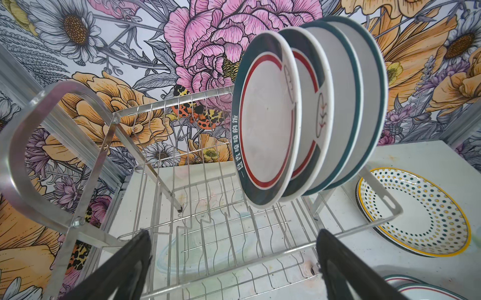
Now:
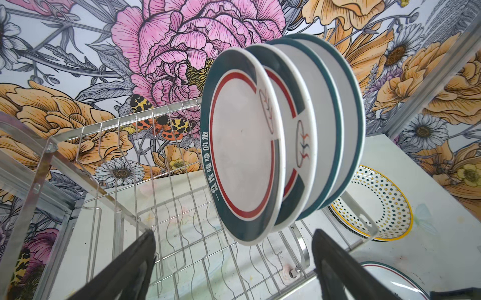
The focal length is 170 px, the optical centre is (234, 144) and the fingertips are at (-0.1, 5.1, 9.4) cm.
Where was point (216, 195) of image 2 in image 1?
[241, 172]
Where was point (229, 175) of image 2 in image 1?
[254, 153]
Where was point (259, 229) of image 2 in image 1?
[273, 193]
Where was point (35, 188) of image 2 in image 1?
[103, 154]
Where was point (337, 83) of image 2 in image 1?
[359, 55]
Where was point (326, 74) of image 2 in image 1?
[349, 48]
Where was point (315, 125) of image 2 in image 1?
[332, 91]
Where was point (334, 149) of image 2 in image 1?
[353, 119]
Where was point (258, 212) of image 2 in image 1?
[274, 181]
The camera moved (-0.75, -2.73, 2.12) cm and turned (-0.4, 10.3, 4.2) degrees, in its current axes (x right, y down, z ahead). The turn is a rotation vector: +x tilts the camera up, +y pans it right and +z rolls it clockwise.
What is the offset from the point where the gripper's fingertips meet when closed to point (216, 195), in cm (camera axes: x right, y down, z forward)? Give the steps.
Same point in image 1: (241, 172)
Lens distortion: small
With the camera's turn undone = (241, 172) rotated by (0.4, -10.3, -4.2) degrees = (212, 172)
Disparity in y = 172 − 195 = -23 px
Pixels from centre = 172 − 144 = 28 px
Depth = (focal length × move down − pixels from centre × move ahead) ÷ disparity = (170 × (-2.73) − 28 × 2.12) ÷ (-23) = (-464.1 − 59.36) ÷ (-23) = -523.46 ÷ (-23) = 22.8 cm
Right of the camera ≈ -2.4 cm
Down from the camera ≈ 6.4 cm
From the fingertips = (right, down, depth) − fingertips = (-2.4, 6.4, 22.8) − (-0.1, 5.1, 9.4) = (-2.3, 1.3, 13.4) cm
Between the fingers? no
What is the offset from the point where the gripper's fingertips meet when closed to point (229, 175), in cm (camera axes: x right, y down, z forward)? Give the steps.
Same point in image 1: (254, 153)
Lens distortion: small, but non-square pixels can throw off triangulation
Estimated depth ≈ 20.8 cm
Right of the camera ≈ -0.6 cm
Down from the camera ≈ 3.5 cm
From the fingertips = (right, down, depth) − fingertips = (-0.6, 3.5, 20.8) − (-0.1, 5.1, 9.4) = (-0.5, -1.6, 11.4) cm
Between the fingers? no
